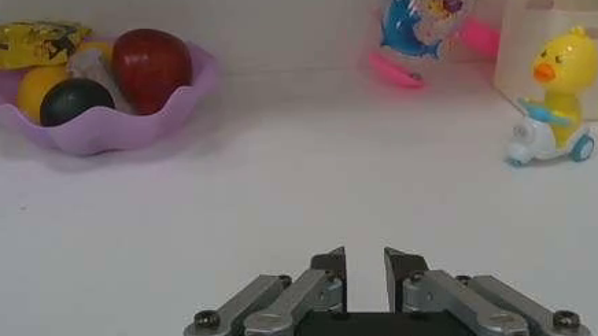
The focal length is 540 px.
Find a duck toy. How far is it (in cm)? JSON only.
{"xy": [549, 132], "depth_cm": 47.4}
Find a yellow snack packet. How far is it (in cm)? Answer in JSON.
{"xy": [15, 45], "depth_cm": 49.2}
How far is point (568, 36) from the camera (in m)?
0.457
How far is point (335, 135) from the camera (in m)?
0.529
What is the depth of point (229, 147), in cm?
49.8
